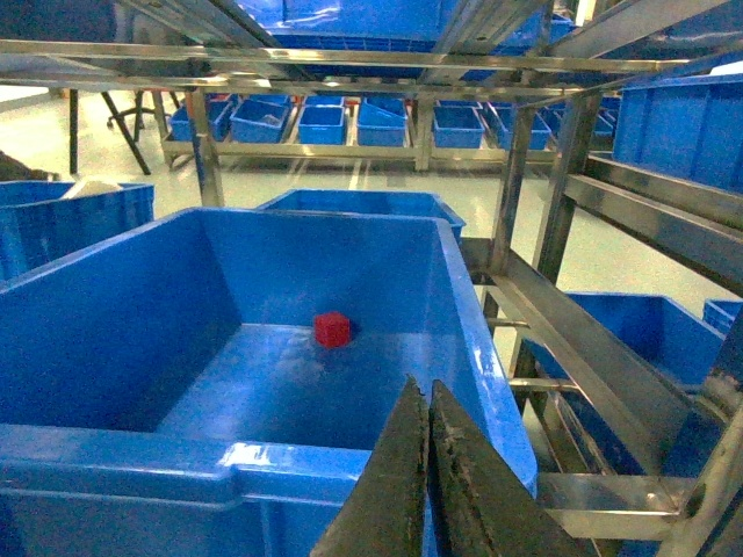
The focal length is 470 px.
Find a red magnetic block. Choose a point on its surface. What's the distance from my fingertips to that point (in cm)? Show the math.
Where the fingertips would meet: at (425, 391), depth ~ 10.1 cm
Red magnetic block: at (331, 325), depth ~ 61.7 cm
Forward = object depth - fingertip depth = 61.7 - 10.1 = 51.6 cm
Right of the fingertips ~ -7.9 cm
Down from the fingertips ~ 2.9 cm
Total distance = sqrt(forward**2 + right**2 + down**2) = sqrt(51.6**2 + (-7.9)**2 + 2.9**2) = 52.3 cm
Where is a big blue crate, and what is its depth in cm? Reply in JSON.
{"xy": [181, 422], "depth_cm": 46.7}
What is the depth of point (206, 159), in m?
0.978
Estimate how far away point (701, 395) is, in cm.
37.6
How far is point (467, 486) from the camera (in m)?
0.071
